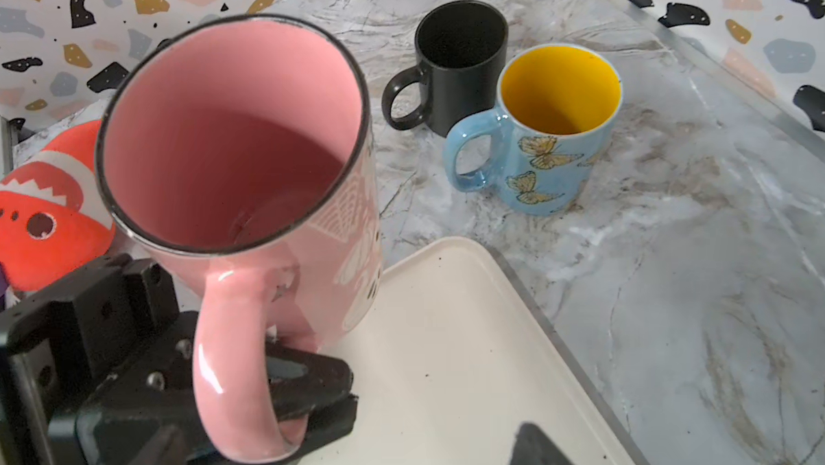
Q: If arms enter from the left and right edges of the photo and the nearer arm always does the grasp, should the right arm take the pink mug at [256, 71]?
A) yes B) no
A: B)
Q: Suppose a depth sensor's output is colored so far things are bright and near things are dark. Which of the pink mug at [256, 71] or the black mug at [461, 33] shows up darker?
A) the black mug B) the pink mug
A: B)
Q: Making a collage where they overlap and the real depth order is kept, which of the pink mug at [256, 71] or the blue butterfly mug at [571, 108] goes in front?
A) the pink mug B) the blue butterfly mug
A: A)
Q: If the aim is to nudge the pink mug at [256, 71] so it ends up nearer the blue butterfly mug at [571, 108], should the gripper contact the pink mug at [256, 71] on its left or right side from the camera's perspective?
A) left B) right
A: A)
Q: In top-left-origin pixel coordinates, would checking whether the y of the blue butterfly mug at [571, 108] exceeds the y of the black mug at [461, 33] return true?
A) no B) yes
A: B)
